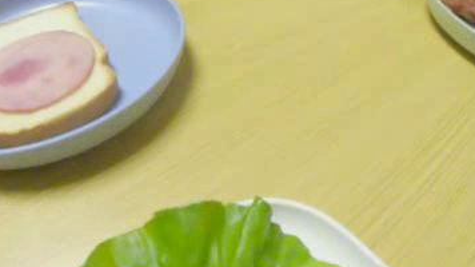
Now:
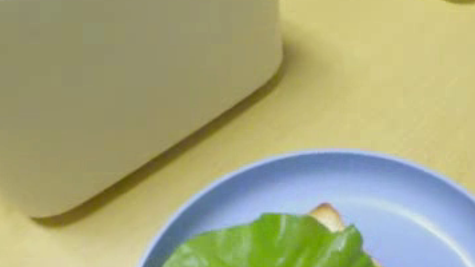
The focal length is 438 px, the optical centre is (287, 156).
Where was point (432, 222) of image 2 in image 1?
[138, 23]
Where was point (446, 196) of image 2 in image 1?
[148, 5]
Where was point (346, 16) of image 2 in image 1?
out of view
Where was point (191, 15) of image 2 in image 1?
out of view
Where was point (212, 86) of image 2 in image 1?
out of view
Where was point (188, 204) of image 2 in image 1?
out of view
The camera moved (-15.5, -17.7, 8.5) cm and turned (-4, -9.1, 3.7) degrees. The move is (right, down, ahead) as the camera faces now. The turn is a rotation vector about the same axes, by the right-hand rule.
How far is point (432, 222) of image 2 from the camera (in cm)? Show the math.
In image 1: (138, 23)
Lens distortion: too large to triangulate
Depth: about 23.4 cm
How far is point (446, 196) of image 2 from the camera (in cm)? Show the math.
In image 1: (148, 5)
Lens distortion: too large to triangulate
Depth: about 23.0 cm
